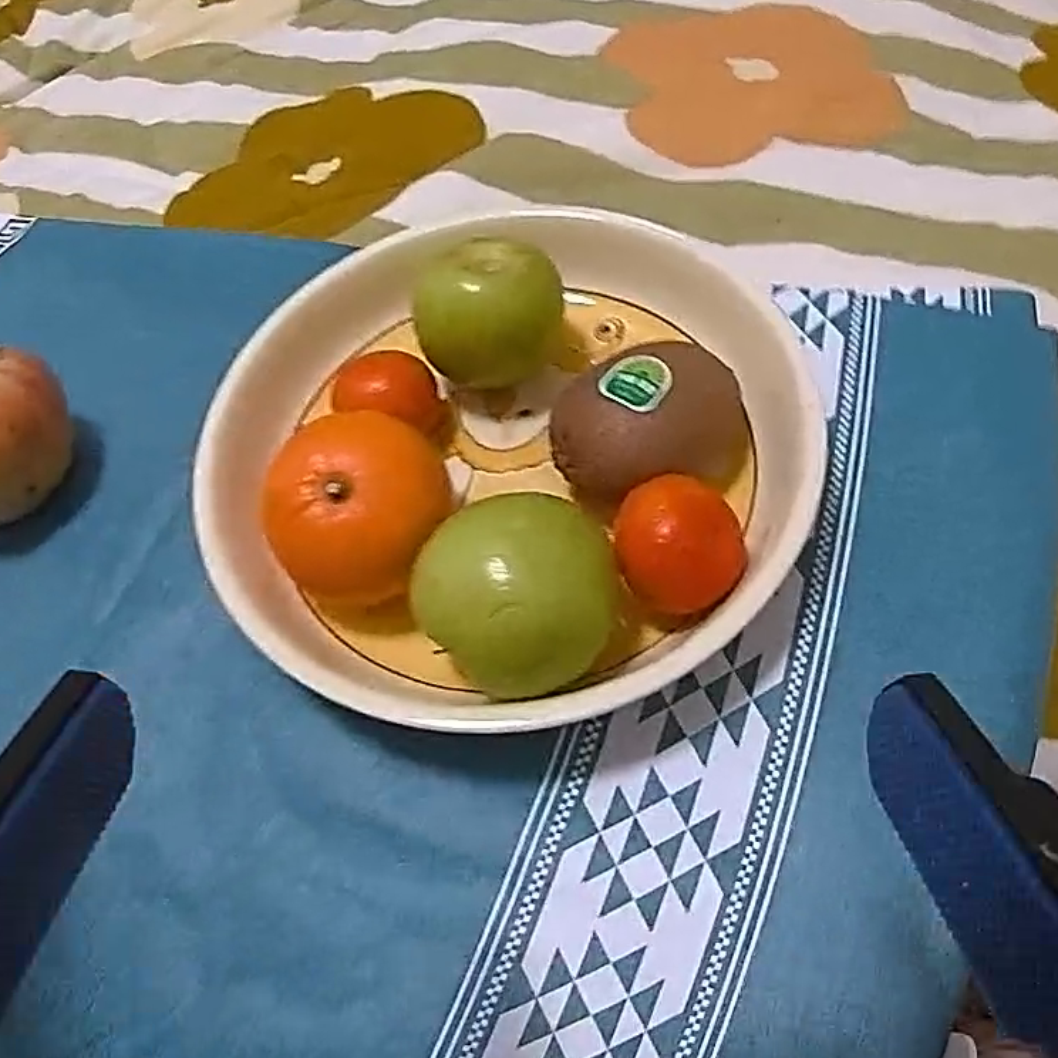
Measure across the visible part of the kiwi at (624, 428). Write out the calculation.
Physical size ≈ 6.1 cm
Edge pixels: (548, 443), (742, 405)
Size in the image = sqrt((742 - 548)^2 + (443 - 405)^2) = 198 px
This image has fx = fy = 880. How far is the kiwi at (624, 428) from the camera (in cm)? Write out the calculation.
Distance = focal length * physical size / size in the image = 880 * 6.1 / 198 = 27.1 cm
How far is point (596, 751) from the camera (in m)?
0.238
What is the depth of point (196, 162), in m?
0.825
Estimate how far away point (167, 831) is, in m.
0.240
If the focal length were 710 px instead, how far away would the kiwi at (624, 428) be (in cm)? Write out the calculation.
Distance = focal length * physical size / size in the image = 710 * 6.1 / 198 = 21.9 cm
